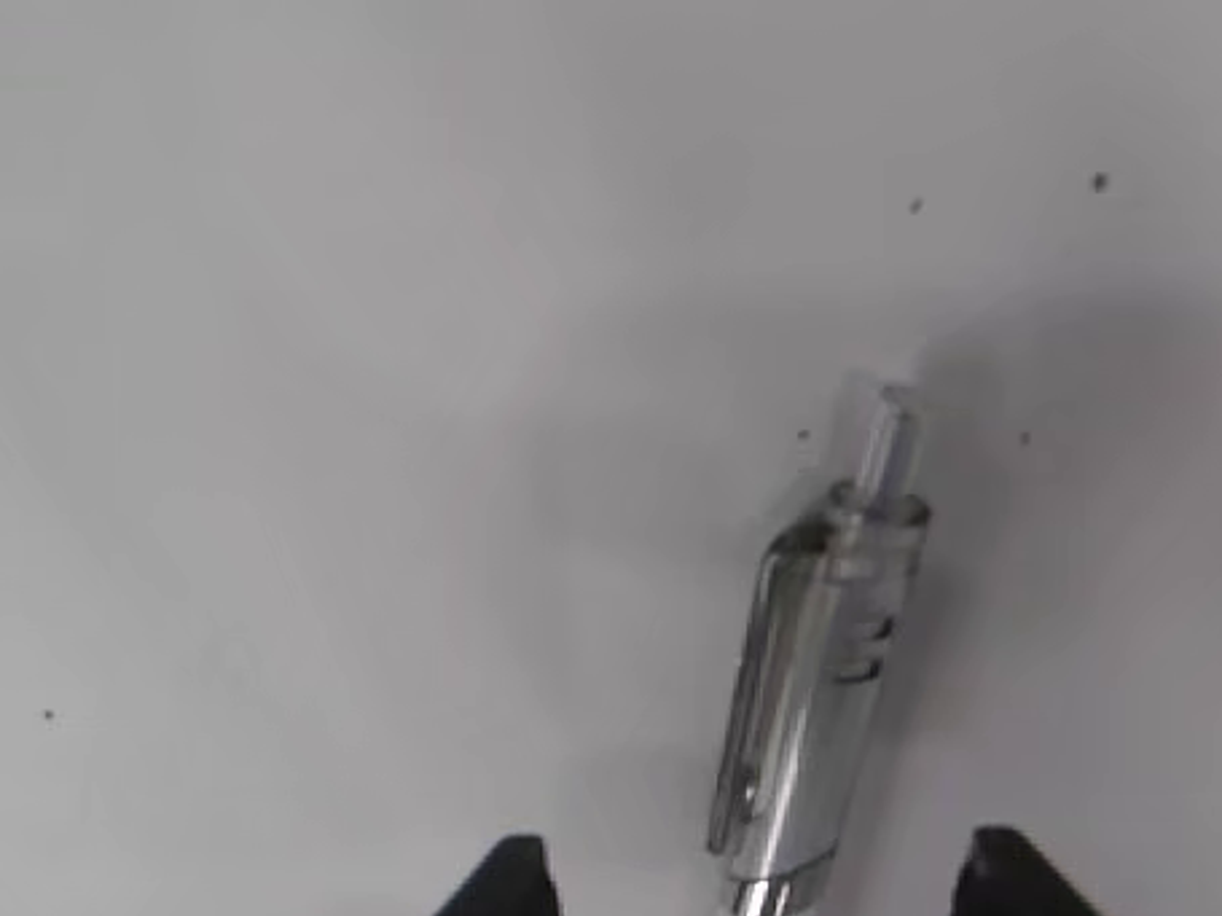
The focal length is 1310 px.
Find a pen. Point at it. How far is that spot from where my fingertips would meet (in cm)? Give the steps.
Where the fingertips would meet: at (748, 871), depth ≈ 12.1 cm
Pen: at (836, 578), depth ≈ 13.4 cm
Ahead = object depth - fingertip depth = 13.4 - 12.1 = 1.3 cm
Right of the fingertips ≈ 0.9 cm
Down from the fingertips ≈ -2.7 cm
Straight-line distance = sqrt(ahead^2 + right^2 + down^2) = sqrt(1.3^2 + 0.9^2 + (-2.7)^2) = 3.1 cm
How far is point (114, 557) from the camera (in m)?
0.149
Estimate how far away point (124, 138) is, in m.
0.131
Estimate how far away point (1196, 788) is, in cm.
15.1
